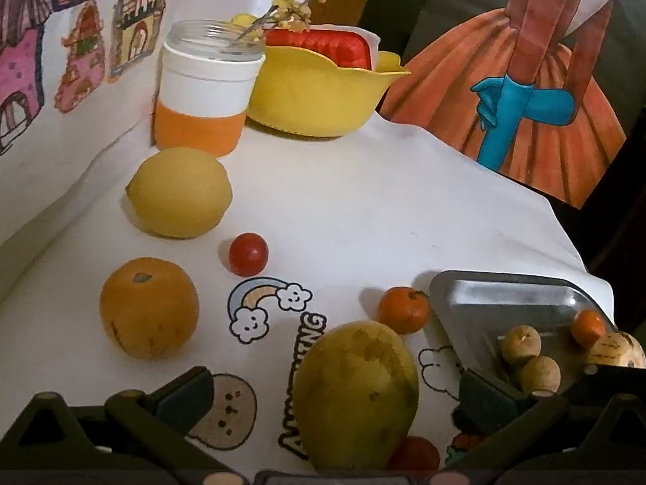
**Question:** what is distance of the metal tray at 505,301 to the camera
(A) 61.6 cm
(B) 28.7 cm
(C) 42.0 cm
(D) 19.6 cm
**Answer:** B

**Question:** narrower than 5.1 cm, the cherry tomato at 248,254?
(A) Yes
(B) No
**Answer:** A

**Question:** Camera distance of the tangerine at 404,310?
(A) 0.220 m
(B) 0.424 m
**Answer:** A

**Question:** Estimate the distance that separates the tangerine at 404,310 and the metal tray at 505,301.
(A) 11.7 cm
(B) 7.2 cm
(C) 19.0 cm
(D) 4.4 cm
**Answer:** A

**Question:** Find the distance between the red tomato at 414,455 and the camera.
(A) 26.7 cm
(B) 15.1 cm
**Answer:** B

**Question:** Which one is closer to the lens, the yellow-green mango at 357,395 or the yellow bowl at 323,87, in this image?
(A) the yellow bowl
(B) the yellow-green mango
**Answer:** B

